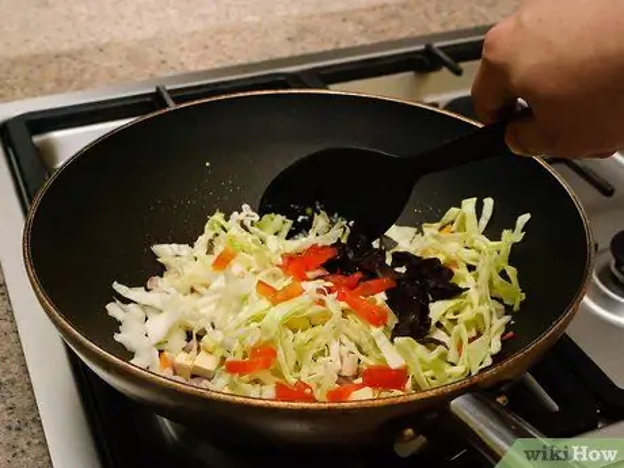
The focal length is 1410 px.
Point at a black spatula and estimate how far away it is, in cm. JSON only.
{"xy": [373, 177], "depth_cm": 83.7}
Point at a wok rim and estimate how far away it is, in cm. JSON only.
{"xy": [266, 402], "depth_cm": 63.6}
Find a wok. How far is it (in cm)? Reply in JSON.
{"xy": [239, 171], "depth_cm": 88.2}
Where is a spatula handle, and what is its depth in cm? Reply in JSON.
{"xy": [468, 147], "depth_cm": 77.7}
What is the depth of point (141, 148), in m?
0.849
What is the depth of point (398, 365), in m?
0.748
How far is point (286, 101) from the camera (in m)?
0.884
